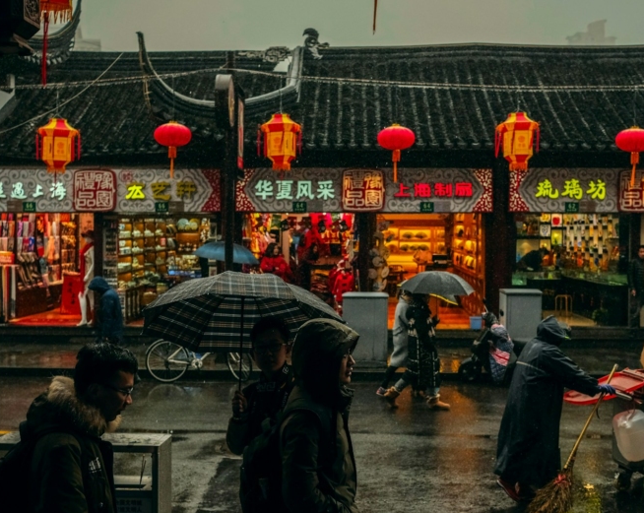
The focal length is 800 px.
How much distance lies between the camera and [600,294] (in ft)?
53.5

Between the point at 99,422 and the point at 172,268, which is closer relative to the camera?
the point at 99,422

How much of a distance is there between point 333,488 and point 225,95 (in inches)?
391

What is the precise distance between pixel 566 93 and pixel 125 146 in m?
9.49

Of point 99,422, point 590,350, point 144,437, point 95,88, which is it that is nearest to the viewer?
point 99,422

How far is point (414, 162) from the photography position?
1578 cm

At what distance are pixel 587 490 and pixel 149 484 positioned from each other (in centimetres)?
447

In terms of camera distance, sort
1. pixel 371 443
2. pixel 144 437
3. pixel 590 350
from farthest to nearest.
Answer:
pixel 590 350 > pixel 371 443 > pixel 144 437

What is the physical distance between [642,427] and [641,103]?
1161cm

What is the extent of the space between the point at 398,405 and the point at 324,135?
6.57m

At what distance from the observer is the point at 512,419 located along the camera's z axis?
6915 millimetres

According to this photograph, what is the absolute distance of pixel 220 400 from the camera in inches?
441

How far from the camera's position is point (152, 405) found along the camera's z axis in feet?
35.6

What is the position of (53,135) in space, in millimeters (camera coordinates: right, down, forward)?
(-4647, -2097, 13776)

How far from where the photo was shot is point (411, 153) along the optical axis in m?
15.7

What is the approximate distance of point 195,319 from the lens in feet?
18.1

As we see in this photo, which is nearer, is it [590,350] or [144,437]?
[144,437]

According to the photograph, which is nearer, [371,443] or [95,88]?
[371,443]

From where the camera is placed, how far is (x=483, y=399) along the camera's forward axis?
1139 cm

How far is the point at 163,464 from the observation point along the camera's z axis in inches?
181

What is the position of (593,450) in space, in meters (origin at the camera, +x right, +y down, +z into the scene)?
(2.93, 2.09, 8.61)

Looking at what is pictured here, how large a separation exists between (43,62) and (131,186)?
10503 mm

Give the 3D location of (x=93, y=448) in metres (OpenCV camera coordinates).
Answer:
(-0.86, 0.72, 3.00)
